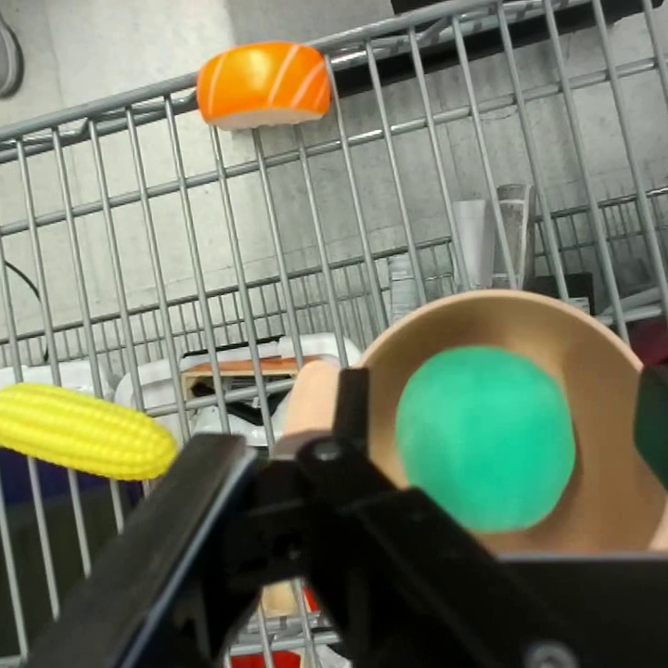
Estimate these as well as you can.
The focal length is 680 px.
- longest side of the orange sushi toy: 59 millimetres
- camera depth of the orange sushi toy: 281 millimetres
